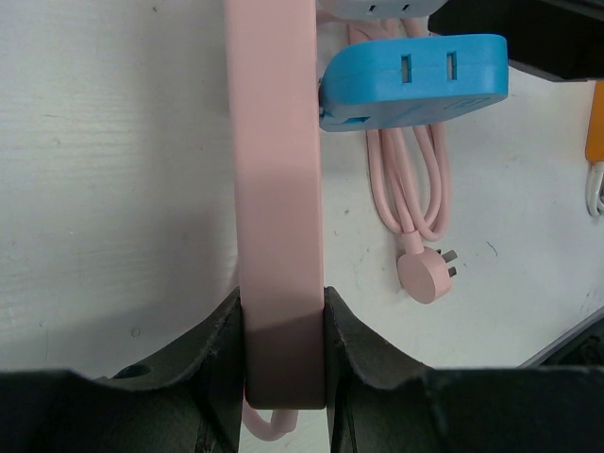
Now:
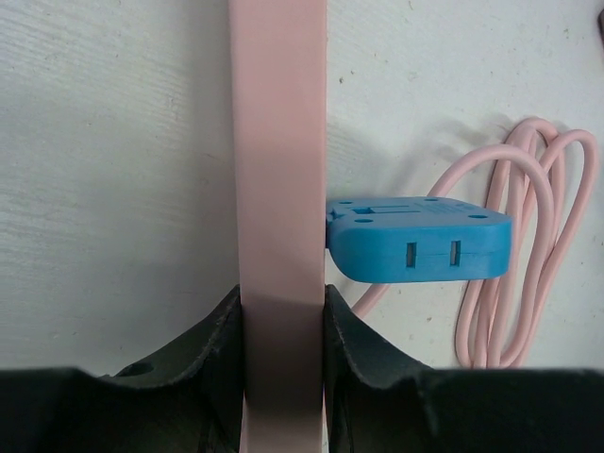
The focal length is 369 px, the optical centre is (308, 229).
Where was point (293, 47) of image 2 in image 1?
out of view
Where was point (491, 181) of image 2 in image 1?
hidden
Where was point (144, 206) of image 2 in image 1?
[4, 174]
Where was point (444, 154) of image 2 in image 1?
hidden
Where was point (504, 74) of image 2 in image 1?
out of view
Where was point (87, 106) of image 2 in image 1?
out of view
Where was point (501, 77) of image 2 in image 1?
out of view
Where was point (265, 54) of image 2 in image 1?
out of view
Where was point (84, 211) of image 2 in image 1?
out of view
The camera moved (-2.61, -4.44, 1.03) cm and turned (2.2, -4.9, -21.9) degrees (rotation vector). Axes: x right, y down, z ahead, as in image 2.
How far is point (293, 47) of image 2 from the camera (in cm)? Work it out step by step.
In image 1: out of view, so can't triangulate
Depth by eye ≈ 9.8 cm
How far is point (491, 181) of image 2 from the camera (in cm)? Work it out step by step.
In image 1: hidden, so can't triangulate
Depth by eye ≈ 21.4 cm
